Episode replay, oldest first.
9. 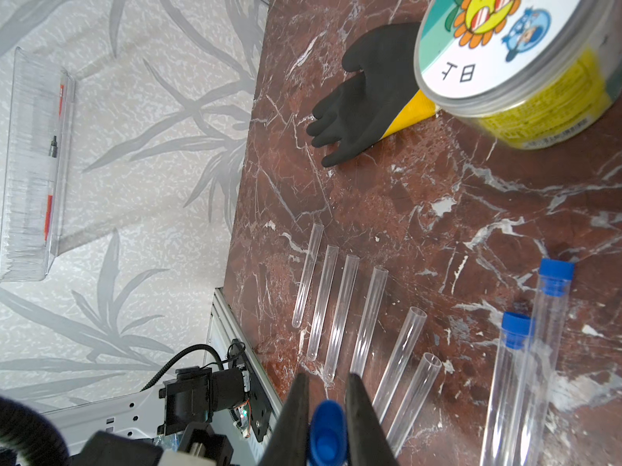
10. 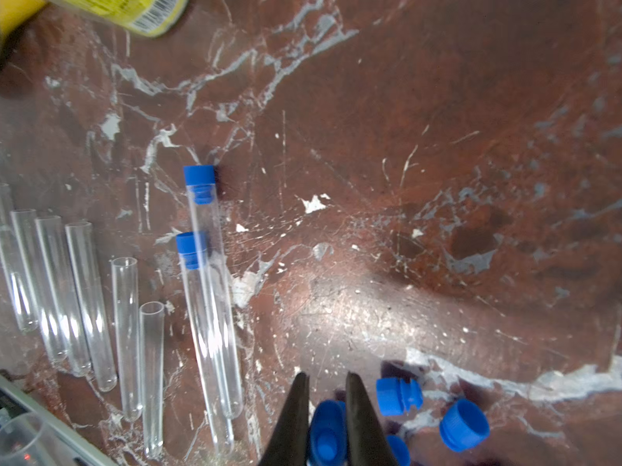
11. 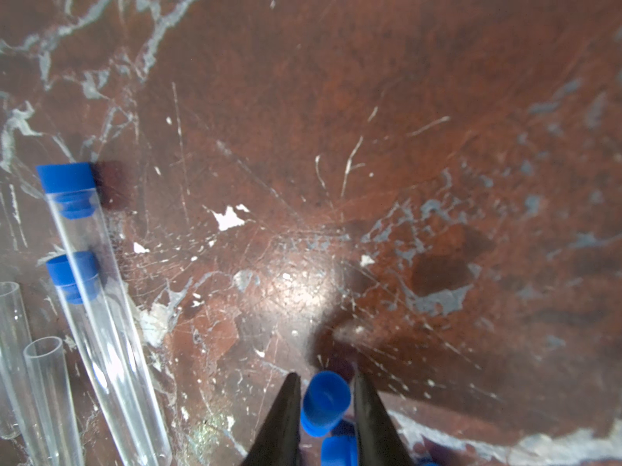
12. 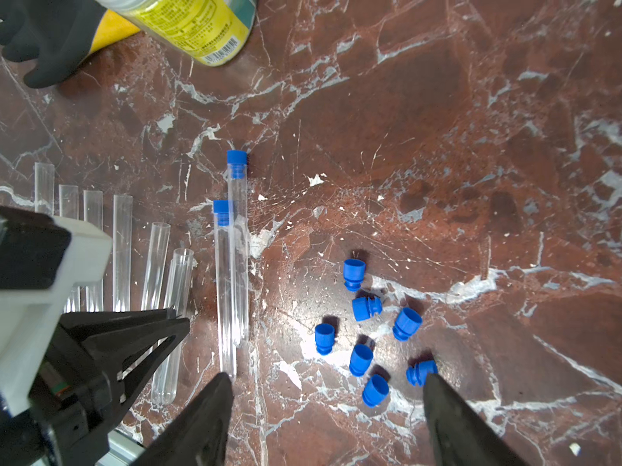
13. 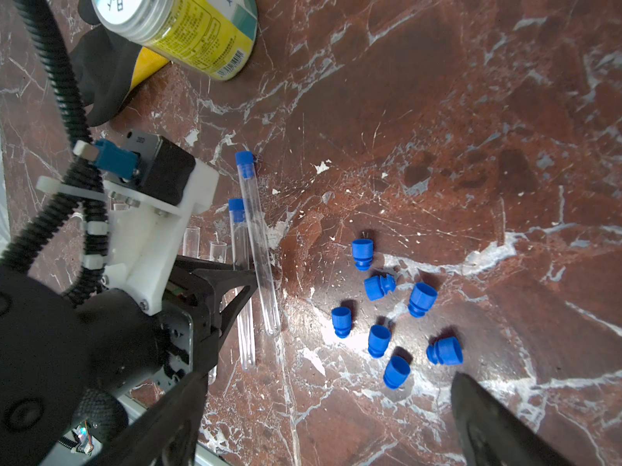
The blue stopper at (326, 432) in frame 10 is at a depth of 0.072 m.
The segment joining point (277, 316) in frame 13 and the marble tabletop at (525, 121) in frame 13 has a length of 0.232 m.
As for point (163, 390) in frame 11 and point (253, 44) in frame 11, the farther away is point (163, 390) in frame 11.
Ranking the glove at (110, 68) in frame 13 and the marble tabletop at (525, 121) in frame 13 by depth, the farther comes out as the glove.
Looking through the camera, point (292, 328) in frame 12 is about 0.227 m away.
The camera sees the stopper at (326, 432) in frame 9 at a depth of 0.071 m.
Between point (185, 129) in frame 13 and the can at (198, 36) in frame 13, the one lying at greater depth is point (185, 129) in frame 13.
